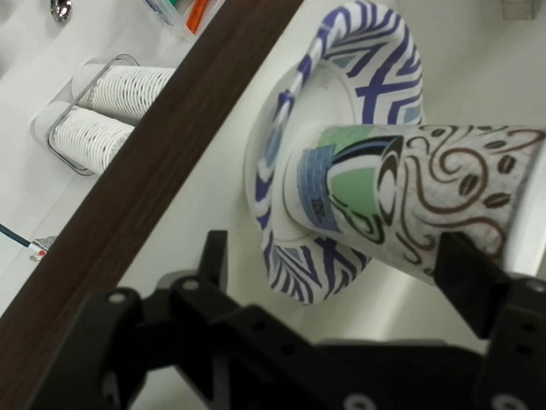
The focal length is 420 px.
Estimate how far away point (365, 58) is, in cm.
22.6
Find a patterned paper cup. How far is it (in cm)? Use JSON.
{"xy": [391, 185], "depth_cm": 18.1}
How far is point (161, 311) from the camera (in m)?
0.11
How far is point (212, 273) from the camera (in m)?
0.13
